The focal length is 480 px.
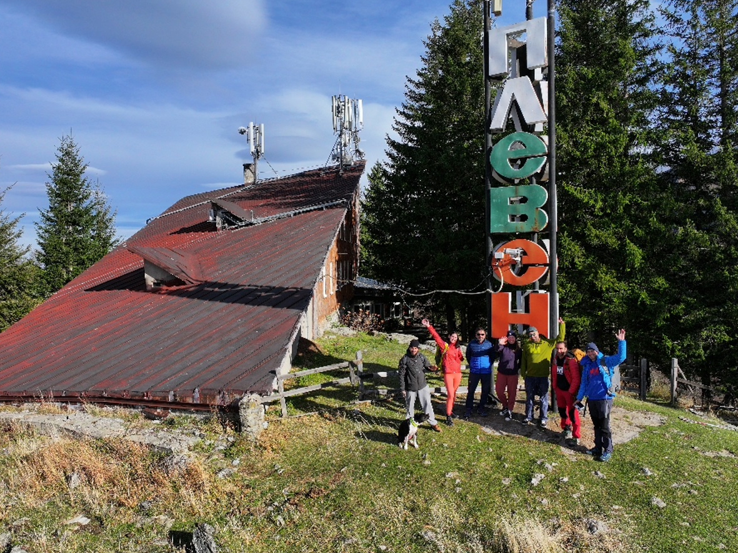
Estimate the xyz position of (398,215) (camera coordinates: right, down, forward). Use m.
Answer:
(1.60, -3.34, 26.65)

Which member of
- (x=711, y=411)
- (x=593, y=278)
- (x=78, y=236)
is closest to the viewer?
(x=711, y=411)

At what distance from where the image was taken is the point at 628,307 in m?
19.8

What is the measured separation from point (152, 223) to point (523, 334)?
21.9 m

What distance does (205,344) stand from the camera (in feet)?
39.9

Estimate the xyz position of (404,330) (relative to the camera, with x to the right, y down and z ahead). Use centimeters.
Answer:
(207, 317, 2843)

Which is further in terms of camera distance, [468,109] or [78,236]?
[78,236]

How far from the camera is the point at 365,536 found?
22.5ft

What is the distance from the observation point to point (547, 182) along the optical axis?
11.9 metres

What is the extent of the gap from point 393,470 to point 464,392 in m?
4.67

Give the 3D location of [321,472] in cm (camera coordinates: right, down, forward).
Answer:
(-85, 351, 863)

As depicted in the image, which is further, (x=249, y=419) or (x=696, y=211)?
(x=696, y=211)

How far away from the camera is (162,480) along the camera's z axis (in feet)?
26.5

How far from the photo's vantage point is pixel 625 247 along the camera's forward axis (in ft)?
64.8

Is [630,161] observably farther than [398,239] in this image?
No

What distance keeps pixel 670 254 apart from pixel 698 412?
278 inches

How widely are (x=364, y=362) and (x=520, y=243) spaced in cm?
646

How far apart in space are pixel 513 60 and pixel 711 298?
13.9 m

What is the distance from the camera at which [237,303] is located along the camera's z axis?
14.0m

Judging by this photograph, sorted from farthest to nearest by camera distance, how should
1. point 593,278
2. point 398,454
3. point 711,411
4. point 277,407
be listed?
point 593,278
point 711,411
point 277,407
point 398,454

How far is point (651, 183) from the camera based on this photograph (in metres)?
20.4

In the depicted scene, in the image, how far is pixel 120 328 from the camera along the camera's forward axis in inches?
542

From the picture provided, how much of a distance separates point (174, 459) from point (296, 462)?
7.11 feet
